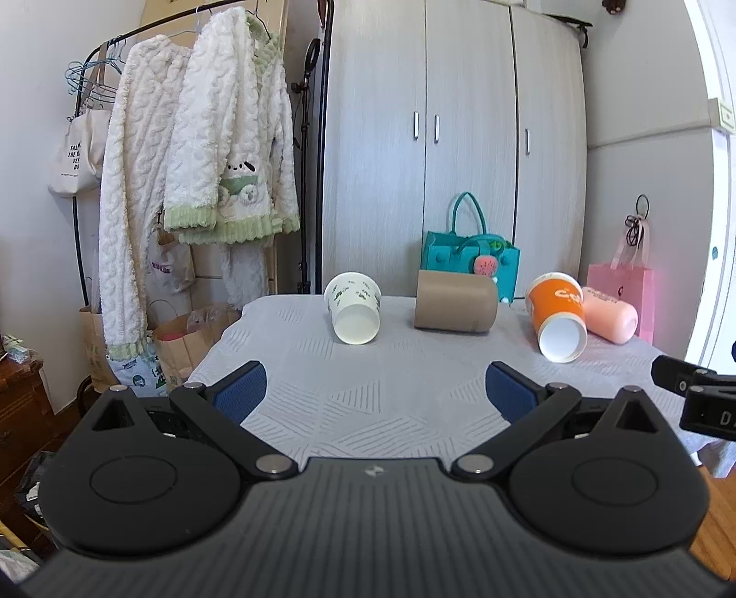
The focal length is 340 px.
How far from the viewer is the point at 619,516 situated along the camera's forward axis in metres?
0.036

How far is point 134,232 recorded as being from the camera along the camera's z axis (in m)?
0.762

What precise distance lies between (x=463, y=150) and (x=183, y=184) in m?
0.899

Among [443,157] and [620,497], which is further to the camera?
[443,157]

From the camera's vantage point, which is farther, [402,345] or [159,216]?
[159,216]

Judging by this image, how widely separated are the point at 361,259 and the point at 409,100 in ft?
1.897

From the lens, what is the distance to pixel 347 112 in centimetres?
103.9

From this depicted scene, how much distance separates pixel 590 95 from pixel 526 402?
155.6 centimetres

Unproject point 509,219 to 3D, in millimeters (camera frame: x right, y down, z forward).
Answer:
(510, -238, 1179)

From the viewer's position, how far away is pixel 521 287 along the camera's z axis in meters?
1.252

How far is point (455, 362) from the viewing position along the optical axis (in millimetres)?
356

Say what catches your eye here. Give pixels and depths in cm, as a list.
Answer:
- brown cup (456, 301): 42.0 cm
- pink cup (610, 313): 40.0 cm
- orange cup (557, 316): 34.8 cm
- grey patterned table (368, 396): 29.1 cm

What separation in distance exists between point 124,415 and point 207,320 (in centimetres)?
109.5

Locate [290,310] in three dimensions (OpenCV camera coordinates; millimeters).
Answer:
(-117, 38, 488)

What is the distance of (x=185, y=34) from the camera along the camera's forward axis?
0.720 m

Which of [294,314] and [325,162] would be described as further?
[325,162]

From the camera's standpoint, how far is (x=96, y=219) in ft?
3.368

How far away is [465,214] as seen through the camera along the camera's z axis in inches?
45.17
